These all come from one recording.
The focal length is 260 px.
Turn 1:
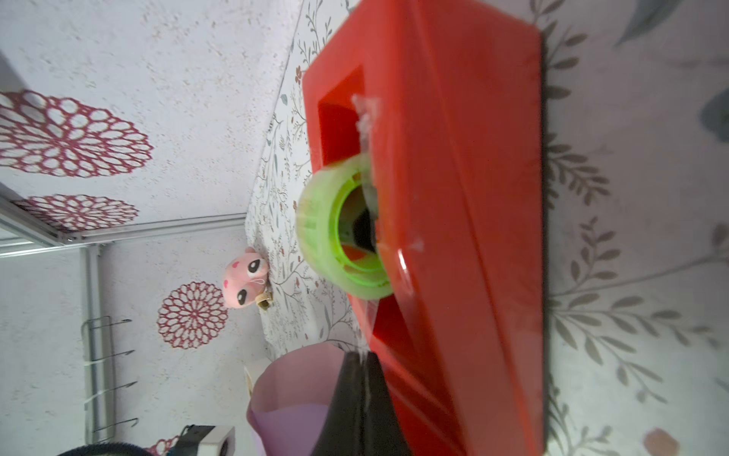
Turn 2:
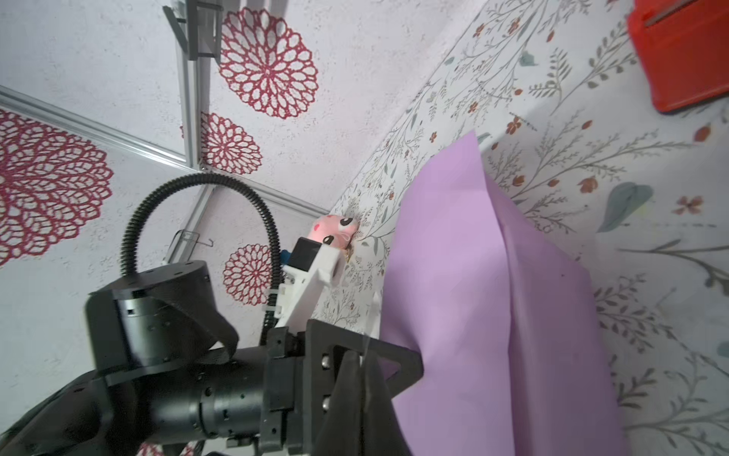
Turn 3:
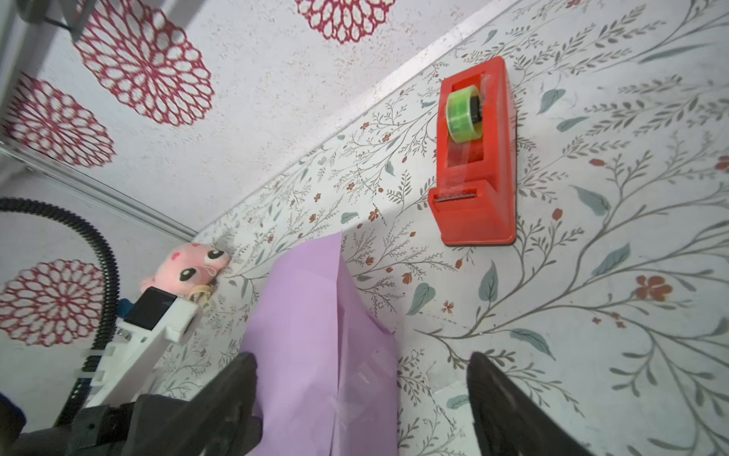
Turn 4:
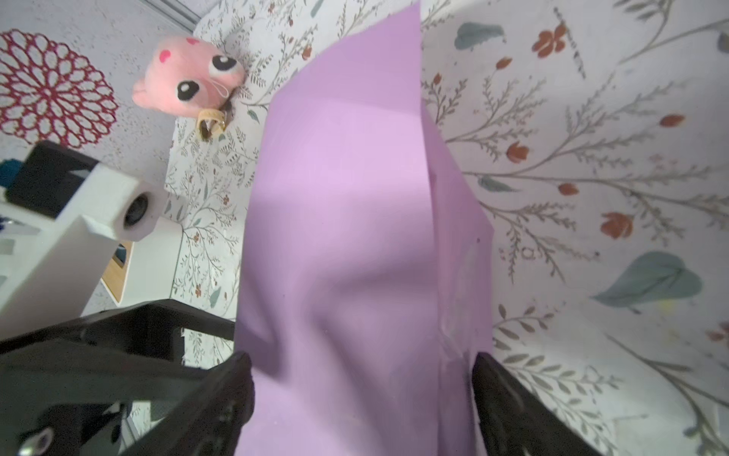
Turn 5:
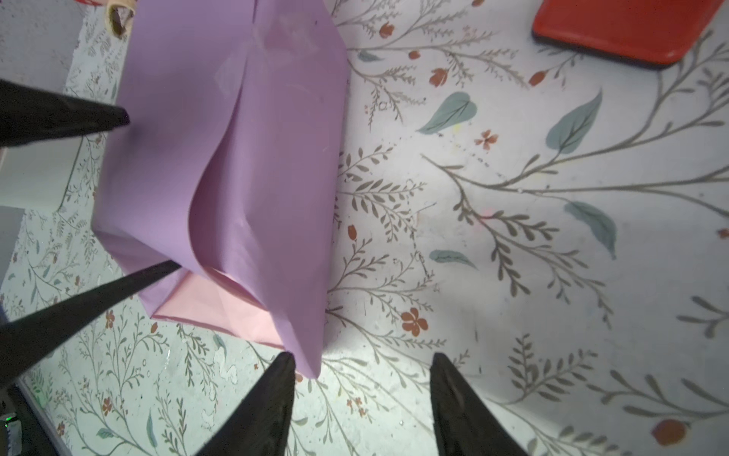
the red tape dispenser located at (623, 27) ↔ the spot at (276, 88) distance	153 mm
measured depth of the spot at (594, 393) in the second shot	124 mm
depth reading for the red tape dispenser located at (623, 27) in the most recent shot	108 mm
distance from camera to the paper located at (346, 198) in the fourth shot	97 mm
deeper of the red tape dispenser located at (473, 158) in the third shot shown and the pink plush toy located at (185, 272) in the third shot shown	the pink plush toy
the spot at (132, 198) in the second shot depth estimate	664 mm
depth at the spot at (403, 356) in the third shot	224 mm
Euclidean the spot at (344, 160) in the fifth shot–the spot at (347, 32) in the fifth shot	96 mm
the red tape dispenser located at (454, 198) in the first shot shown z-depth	66 mm
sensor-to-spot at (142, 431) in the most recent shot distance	224 mm
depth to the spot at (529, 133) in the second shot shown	235 mm
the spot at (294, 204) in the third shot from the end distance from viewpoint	473 mm
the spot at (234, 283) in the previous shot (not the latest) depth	305 mm
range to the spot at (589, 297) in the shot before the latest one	121 mm
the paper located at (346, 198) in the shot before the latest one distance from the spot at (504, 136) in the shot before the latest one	112 mm
